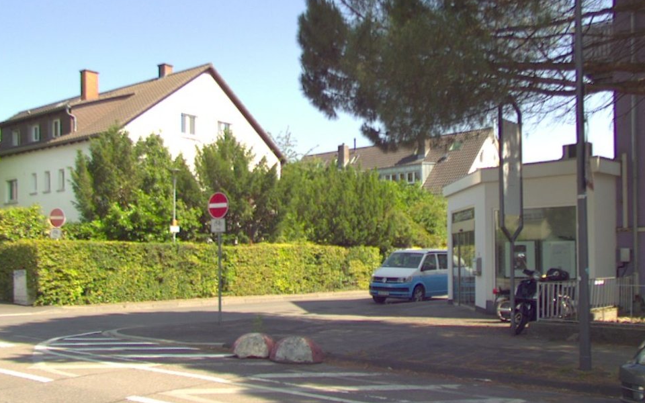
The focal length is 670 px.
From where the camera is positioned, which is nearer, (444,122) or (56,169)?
(444,122)

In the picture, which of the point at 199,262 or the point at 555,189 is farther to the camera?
the point at 199,262

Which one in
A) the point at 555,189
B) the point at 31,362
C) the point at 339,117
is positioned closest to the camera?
the point at 31,362

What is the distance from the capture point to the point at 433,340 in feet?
37.7

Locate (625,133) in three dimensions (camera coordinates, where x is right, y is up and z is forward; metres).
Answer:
(7.16, 1.54, 16.01)

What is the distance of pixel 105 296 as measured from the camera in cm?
2153

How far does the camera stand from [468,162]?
56.2 m

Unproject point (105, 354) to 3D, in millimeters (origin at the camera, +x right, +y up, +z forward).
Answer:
(-3577, -2452, 10892)

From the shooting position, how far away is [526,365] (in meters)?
8.89

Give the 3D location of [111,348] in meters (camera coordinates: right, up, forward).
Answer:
(-3.80, -2.57, 11.87)

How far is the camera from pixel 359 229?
103 feet

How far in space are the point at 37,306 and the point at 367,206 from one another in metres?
15.9

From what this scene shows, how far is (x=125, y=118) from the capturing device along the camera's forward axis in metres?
30.3

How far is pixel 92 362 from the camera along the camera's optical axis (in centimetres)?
1003

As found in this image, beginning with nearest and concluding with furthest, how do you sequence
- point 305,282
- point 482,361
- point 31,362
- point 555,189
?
point 482,361
point 31,362
point 555,189
point 305,282

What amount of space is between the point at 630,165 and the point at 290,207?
14772 millimetres

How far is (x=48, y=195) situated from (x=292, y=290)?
12640 mm

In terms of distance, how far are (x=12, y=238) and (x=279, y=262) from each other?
10.2 meters

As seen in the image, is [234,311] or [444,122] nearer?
[444,122]

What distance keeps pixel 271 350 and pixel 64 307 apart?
1300cm

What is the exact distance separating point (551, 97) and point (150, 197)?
653 inches

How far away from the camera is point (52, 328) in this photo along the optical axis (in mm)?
16504

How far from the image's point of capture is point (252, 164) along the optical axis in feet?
95.4
